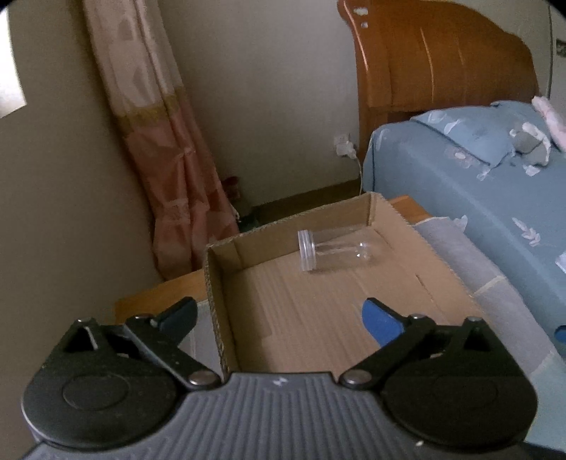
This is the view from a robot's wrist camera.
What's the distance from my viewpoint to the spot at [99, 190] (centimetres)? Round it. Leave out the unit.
49

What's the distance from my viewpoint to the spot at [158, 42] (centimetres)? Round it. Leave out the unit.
49

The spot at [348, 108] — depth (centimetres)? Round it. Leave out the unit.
107

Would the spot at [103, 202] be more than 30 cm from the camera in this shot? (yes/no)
Yes

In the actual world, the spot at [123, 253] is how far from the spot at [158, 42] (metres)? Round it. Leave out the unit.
0.55

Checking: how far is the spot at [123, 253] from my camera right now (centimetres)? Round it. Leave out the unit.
55

